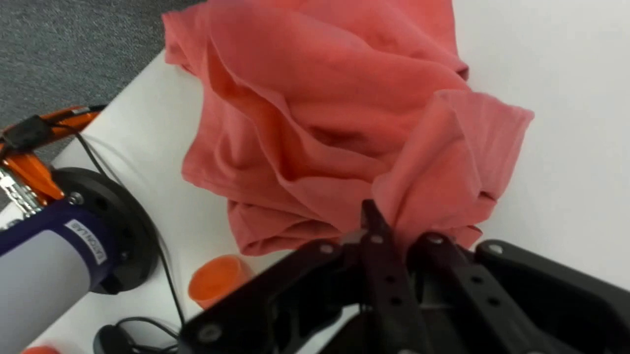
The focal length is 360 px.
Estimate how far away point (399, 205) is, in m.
0.147
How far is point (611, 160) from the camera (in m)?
0.280
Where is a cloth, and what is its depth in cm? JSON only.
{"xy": [346, 119], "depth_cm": 21.8}
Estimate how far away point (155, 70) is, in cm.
32.9
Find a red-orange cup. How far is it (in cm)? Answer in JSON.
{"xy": [224, 273], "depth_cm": 38.1}
